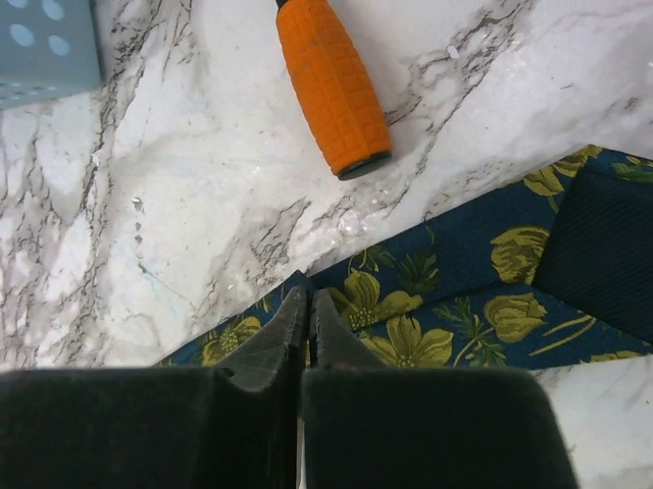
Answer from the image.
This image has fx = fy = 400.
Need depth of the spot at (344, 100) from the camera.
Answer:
Depth: 0.133 meters.
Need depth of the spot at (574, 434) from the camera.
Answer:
Depth: 0.149 meters.
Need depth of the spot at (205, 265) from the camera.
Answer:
Depth: 0.203 meters.
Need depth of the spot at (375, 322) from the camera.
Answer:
Depth: 0.164 meters.
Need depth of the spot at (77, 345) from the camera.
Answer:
Depth: 0.260 meters.
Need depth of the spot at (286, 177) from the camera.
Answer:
Depth: 0.175 meters.
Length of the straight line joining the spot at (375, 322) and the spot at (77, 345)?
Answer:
roughly 0.212 meters
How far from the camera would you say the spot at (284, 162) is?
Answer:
Looks like 0.173 meters.
